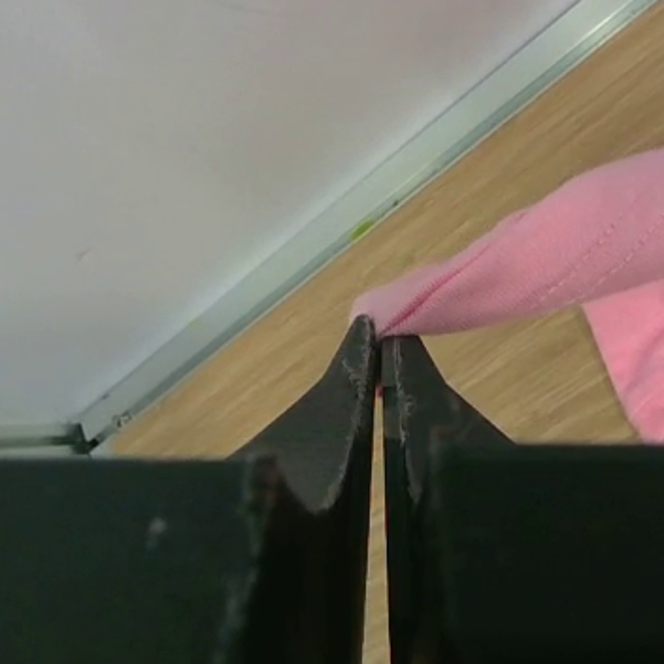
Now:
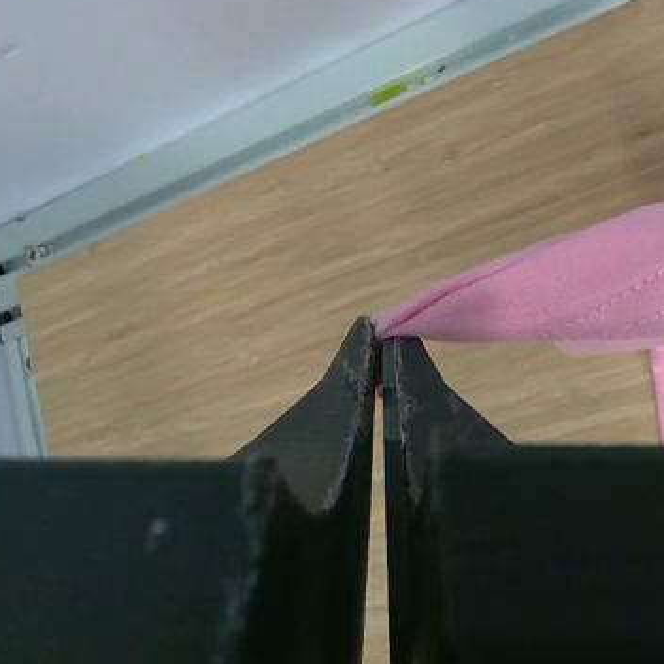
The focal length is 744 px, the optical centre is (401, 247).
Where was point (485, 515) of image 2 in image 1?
on the gripper
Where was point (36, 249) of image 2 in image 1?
[121, 418]
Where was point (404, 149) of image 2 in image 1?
[377, 265]
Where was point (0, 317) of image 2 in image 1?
hidden
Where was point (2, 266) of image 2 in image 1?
[96, 439]
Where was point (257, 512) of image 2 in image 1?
on the gripper
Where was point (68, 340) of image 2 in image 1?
hidden
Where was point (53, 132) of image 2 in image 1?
[122, 313]
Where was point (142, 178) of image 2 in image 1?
[193, 339]
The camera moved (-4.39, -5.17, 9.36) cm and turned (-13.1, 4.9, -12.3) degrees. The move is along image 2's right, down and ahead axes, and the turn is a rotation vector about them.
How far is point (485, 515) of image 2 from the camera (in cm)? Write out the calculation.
Same point in image 1: it moves with the camera, so can't triangulate
Depth ≈ 3.3 cm
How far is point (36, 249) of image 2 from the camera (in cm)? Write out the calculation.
Same point in image 1: (121, 418)
Lens distortion: small
With the camera's turn undone = (121, 418) rotated by (13.1, -4.9, 12.3) degrees = (39, 178)
Parallax in y = 178 - 249 = -71 px
Pixels from centre = 178 - 247 = -69 px
Depth = (focal length * move down - pixels from centre * move ahead) / parallax = (744 * (-5.17) - (-69) * 9.36) / (-71) = (-3846.48 - (-645.84)) / (-71) = -3200.64 / (-71) = 45.1 cm
